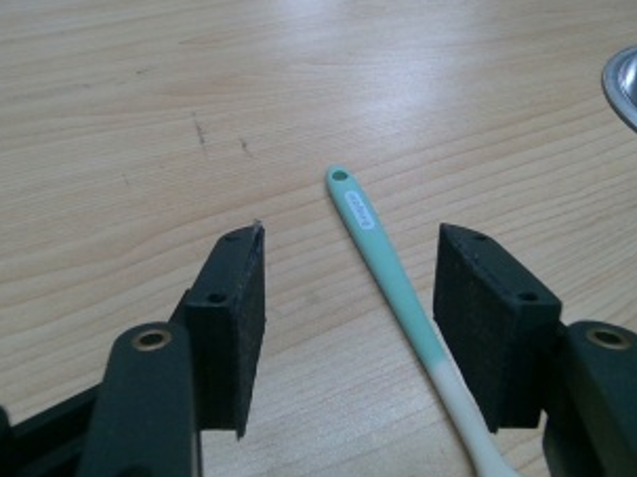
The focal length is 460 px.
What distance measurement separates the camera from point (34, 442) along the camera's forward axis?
0.060 m

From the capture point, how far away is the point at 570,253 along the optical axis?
208mm

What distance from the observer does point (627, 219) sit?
0.731 feet

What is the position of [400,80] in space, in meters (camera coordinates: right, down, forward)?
(0.052, -0.100, 0.289)

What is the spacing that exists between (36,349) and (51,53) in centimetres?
22.3

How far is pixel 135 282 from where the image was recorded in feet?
0.629

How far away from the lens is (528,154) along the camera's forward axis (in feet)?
0.818

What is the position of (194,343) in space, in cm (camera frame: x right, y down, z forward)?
(-2.0, 1.7, 7.4)

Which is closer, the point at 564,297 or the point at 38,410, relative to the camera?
the point at 38,410

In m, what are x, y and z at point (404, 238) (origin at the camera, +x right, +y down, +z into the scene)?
(0.039, 0.000, 0.211)

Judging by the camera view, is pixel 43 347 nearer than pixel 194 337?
No

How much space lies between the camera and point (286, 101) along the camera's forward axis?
27.3 cm

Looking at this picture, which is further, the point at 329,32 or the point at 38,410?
the point at 329,32

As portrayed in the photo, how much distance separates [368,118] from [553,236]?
0.384 ft

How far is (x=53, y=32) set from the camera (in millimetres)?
317

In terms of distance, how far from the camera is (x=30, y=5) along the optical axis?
341mm

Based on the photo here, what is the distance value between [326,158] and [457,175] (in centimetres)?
6.8

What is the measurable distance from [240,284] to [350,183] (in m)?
0.149

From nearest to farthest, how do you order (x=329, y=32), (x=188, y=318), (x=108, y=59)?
(x=188, y=318) < (x=108, y=59) < (x=329, y=32)

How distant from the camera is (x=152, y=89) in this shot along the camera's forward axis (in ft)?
0.909

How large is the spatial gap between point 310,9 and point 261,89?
110 millimetres

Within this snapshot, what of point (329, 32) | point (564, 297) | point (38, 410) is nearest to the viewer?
point (38, 410)

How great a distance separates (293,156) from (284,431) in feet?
0.460
